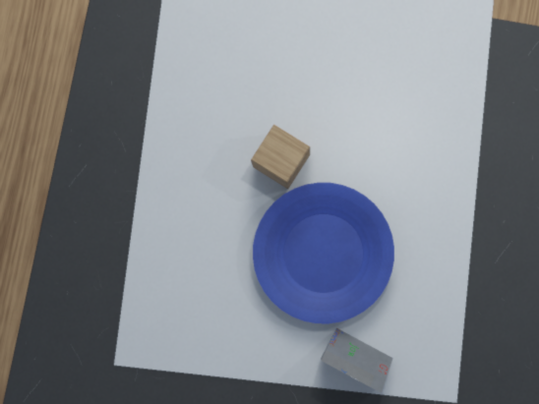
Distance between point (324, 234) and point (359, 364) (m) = 0.153 metres
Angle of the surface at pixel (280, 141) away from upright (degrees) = 90 degrees
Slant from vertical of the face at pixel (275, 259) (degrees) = 66 degrees
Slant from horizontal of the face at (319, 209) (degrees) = 26 degrees
